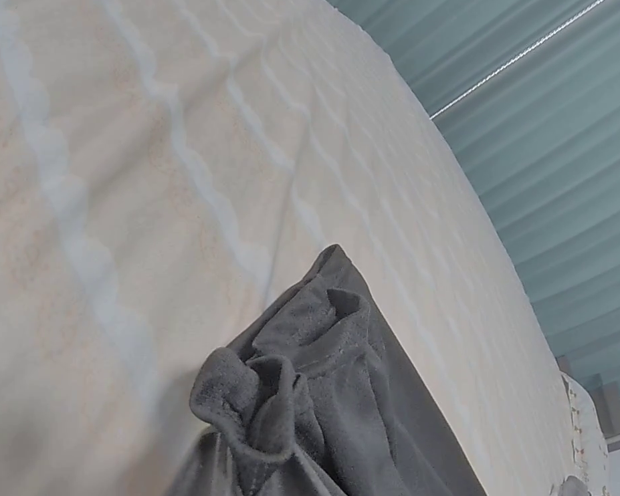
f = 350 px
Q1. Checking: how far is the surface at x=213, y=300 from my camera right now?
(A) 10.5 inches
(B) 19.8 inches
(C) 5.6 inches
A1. (C)

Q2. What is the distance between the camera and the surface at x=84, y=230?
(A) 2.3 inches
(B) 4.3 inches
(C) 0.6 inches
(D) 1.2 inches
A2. (B)

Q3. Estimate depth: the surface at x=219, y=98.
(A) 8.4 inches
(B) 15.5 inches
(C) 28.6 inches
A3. (A)

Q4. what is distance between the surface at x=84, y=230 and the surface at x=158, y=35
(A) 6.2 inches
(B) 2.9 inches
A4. (A)

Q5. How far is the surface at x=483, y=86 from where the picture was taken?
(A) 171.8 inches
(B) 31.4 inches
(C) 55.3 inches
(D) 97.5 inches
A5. (C)

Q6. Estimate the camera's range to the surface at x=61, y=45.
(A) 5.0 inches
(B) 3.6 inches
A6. (A)

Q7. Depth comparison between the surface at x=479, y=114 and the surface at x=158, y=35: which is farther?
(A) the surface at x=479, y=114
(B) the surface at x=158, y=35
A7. (A)

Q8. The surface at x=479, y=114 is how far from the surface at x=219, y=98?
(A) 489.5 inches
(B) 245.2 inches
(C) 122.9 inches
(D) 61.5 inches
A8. (D)

